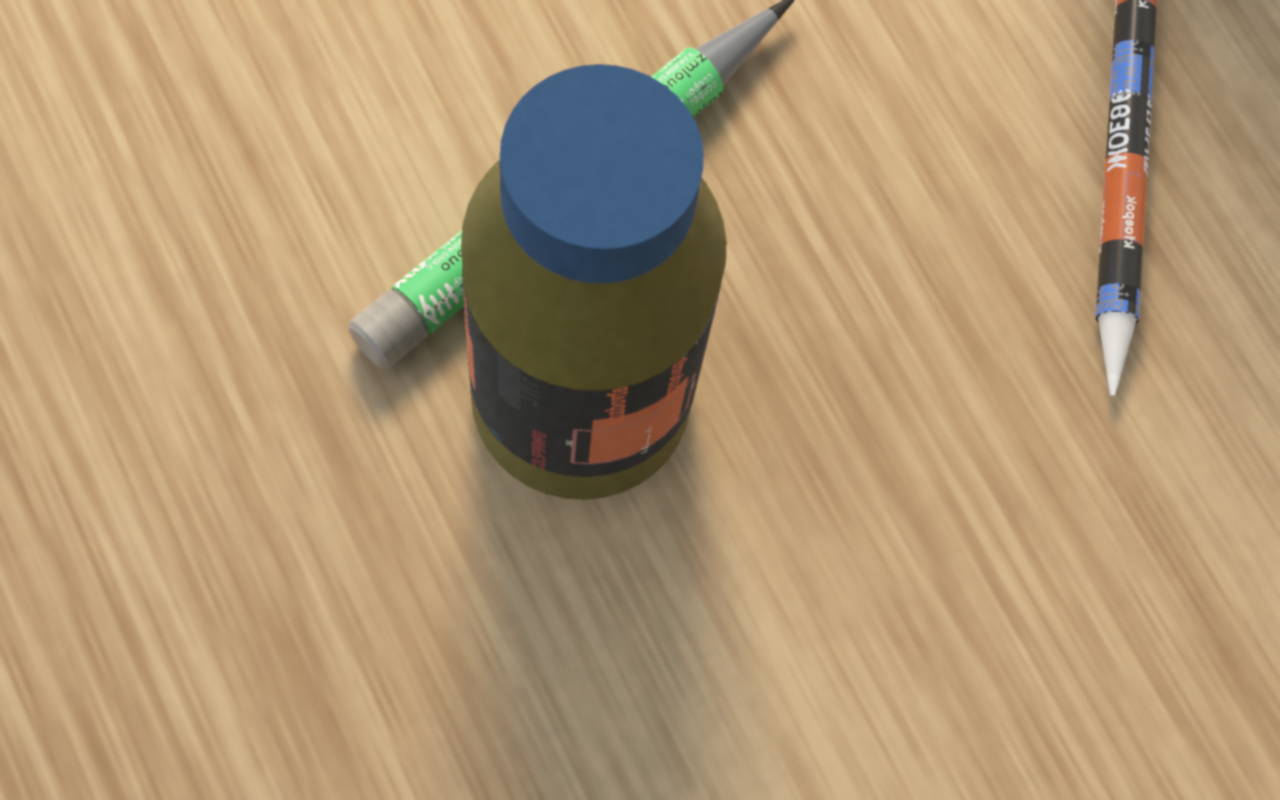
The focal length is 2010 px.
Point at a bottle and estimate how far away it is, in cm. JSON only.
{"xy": [590, 282], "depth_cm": 30.2}
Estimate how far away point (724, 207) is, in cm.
40.8
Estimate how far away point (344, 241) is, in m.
0.401
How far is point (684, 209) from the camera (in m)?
0.292
